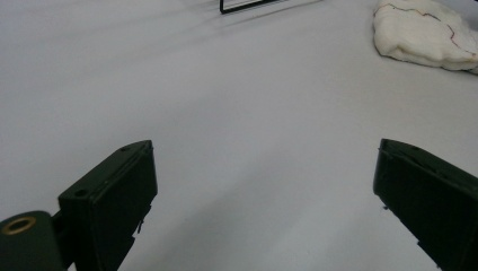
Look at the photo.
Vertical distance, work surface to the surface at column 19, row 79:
0.00 meters
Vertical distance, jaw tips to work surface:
0.05 meters
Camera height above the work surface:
0.14 meters
